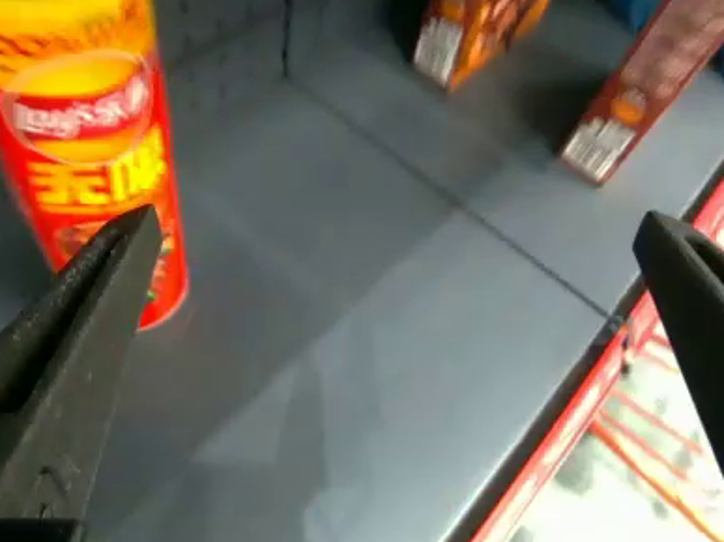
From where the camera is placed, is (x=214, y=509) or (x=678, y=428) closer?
(x=214, y=509)

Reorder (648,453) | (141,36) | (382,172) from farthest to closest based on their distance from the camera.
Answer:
(648,453)
(382,172)
(141,36)

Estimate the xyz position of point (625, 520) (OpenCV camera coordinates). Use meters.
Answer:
(0.548, 0.520, 1.284)

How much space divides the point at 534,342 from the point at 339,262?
12.2cm

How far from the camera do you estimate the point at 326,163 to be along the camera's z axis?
0.394 meters

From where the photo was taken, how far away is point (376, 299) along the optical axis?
1.150ft

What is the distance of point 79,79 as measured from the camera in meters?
0.179

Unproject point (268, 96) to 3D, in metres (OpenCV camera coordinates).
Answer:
(-0.064, -0.119, 0.414)

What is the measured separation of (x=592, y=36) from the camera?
519 millimetres

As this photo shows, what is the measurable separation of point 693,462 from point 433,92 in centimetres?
121.8

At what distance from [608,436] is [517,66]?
1044 mm

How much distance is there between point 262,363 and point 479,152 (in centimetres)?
21.5

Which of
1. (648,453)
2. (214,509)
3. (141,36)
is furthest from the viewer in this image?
(648,453)

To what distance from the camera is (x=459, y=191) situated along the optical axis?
0.403 meters

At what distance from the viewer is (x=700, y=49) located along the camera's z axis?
0.331m

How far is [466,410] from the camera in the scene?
32.6 cm

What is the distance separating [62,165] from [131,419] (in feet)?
0.454

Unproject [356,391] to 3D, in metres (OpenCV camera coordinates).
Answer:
(-0.003, 0.063, 0.320)

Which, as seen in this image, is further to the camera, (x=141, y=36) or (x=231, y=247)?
(x=231, y=247)

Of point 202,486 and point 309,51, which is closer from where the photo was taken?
point 202,486

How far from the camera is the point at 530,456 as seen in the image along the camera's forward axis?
324 mm

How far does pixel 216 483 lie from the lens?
0.932ft

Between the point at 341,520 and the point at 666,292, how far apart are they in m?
0.216
